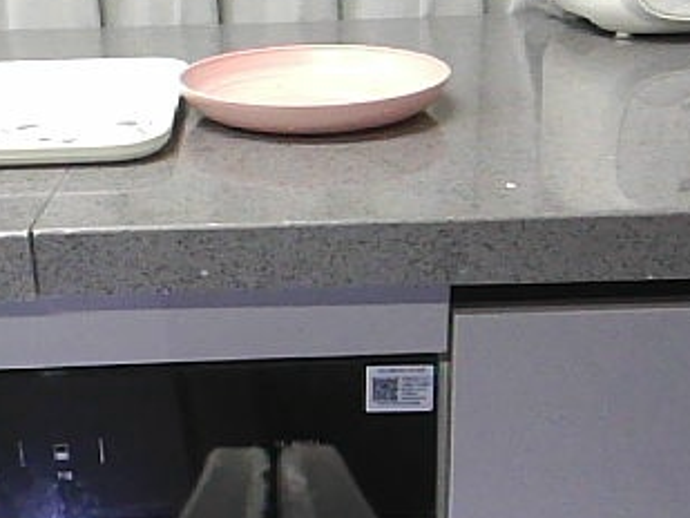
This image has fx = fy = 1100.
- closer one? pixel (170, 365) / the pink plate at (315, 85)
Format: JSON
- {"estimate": "pixel (170, 365)"}
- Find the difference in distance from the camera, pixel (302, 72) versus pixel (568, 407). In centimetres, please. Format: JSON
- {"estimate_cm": 22.6}
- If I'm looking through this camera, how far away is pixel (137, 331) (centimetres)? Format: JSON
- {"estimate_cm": 61.6}
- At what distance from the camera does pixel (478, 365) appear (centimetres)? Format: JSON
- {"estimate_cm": 63.3}
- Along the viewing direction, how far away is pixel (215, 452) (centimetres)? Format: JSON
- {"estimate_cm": 65.0}
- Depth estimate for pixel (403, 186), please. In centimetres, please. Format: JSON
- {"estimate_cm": 64.0}
